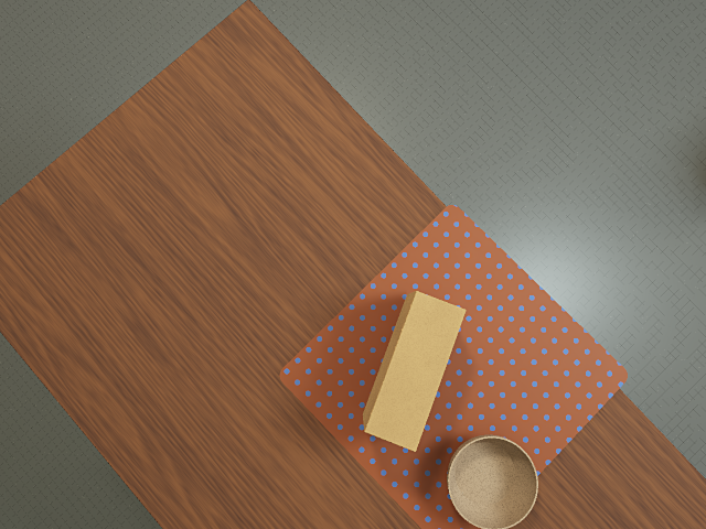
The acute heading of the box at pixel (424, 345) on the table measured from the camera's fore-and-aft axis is 21°.
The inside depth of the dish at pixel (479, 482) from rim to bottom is 4.7 cm.
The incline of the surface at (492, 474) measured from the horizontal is 0°.
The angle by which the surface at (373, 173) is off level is 0°.
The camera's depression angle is 84°.
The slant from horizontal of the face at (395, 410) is 0°.
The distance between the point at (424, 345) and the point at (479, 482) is 28.5 cm.
